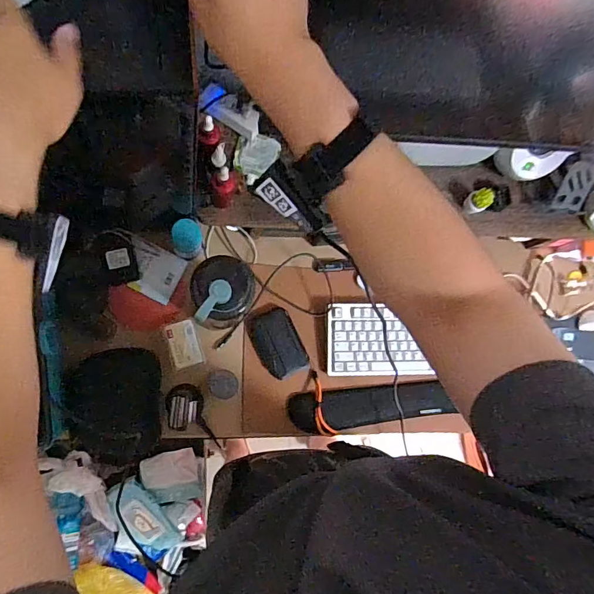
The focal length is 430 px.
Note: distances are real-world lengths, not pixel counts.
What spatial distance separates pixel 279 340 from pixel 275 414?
137 mm

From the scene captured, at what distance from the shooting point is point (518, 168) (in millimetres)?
795

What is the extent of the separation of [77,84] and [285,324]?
51.9 cm

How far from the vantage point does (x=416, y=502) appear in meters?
0.313

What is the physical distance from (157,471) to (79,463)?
159 millimetres

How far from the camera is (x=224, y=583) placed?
0.285 m

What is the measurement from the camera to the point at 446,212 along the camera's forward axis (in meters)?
0.357

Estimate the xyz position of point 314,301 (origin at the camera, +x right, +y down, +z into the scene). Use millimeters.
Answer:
(28, 13, 818)

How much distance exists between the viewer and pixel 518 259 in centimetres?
93.4

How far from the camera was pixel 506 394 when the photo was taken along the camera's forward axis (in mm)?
311

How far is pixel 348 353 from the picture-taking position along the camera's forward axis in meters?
0.797

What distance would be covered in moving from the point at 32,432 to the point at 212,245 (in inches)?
20.96

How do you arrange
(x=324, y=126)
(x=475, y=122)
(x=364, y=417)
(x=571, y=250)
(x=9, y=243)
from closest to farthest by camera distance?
(x=9, y=243) → (x=324, y=126) → (x=364, y=417) → (x=571, y=250) → (x=475, y=122)

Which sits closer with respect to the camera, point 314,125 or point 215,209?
point 314,125

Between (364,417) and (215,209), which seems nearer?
(215,209)

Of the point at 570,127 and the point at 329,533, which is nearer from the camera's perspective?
the point at 329,533

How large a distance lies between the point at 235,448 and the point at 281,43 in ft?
4.059

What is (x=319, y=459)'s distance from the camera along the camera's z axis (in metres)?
0.628

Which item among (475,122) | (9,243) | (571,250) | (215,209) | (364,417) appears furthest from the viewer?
(475,122)

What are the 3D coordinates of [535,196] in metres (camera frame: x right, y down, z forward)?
(0.413, -0.169, 0.840)

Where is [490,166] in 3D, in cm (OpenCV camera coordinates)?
(33.1, -22.0, 83.1)

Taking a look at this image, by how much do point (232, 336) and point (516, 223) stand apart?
581mm

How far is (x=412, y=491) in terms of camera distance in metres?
0.331
